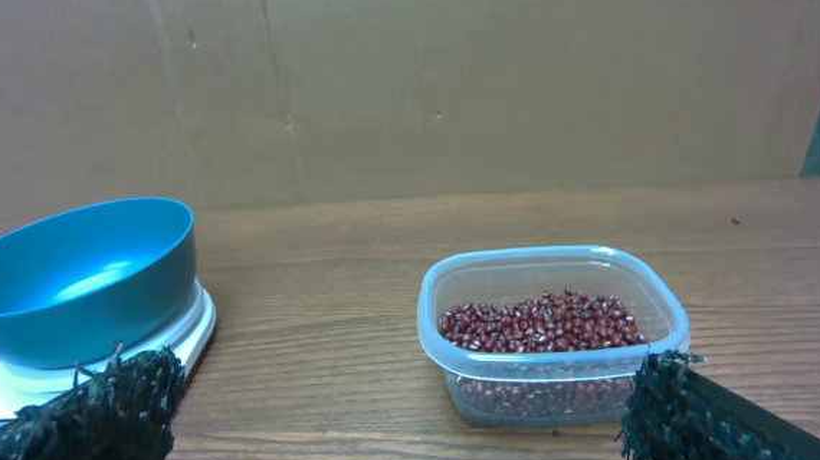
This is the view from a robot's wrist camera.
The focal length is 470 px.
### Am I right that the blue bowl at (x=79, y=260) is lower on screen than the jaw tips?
No.

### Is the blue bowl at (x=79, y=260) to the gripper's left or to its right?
From what I can see, left.

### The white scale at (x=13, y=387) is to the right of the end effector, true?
no

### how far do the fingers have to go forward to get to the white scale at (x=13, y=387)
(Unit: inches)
The white scale at (x=13, y=387): 7 inches.

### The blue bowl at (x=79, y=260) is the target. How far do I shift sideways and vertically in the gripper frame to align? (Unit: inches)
The in-plane displacement from the gripper axis to the blue bowl at (x=79, y=260) amounts to 12 inches to the left and 6 inches down.

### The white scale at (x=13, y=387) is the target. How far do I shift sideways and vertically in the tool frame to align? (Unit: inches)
Go 11 inches to the left and 7 inches down.

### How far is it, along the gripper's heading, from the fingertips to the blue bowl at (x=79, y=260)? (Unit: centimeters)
28 centimeters.

